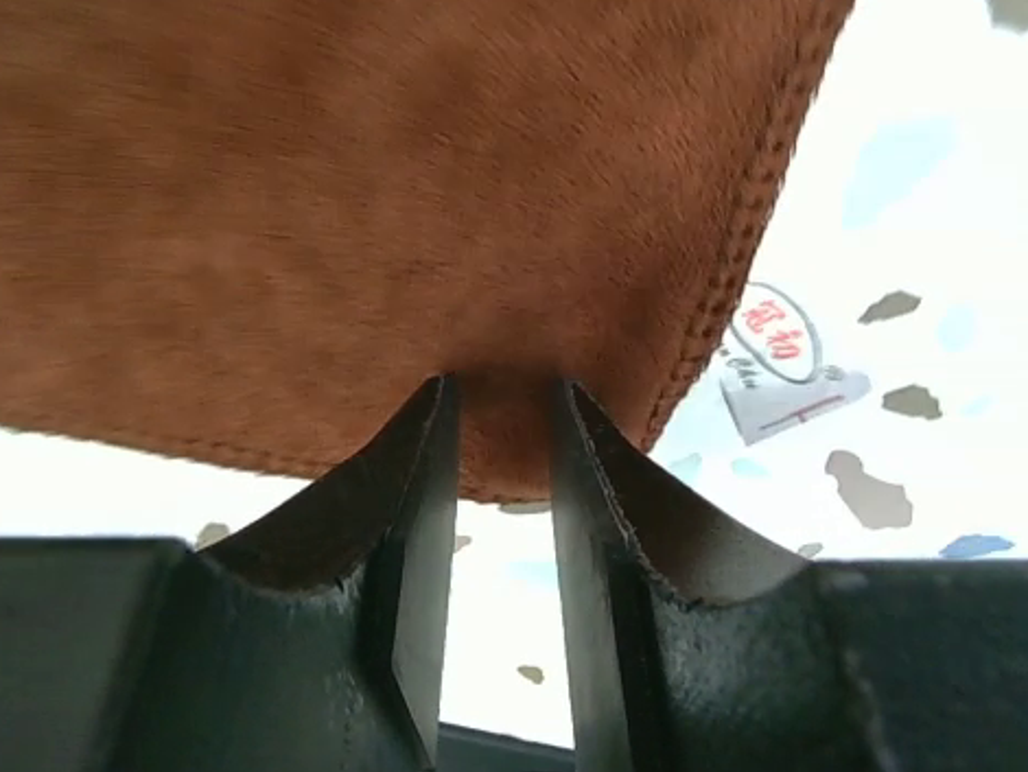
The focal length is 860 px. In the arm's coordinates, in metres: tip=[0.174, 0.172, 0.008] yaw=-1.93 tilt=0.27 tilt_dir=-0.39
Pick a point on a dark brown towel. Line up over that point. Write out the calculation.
Dark brown towel: at (246, 95)
Where the gripper would land: (501, 386)
Gap right in the picture ≈ -0.037 m
Gap up in the picture ≈ 0.053 m
Picture right, in the arm's axes = (cos(yaw), sin(yaw)) = (cos(-1.93), sin(-1.93)) = (-0.352, -0.936)
Picture up, in the arm's axes = (-sin(yaw), cos(yaw)) = (0.936, -0.352)
Move = gap right * picture right + gap up * picture up = -0.037 * (-0.352, -0.936) + 0.053 * (0.936, -0.352) = (0.063, 0.016) m
Goal = tip + move = (0.174, 0.172) + (0.063, 0.016) = (0.237, 0.188) m
Distance to move = sqrt(0.063^2 + 0.016^2) = 0.065 m
Lined up already (within 0.02 m)? 0.065 >= 0.02, so no
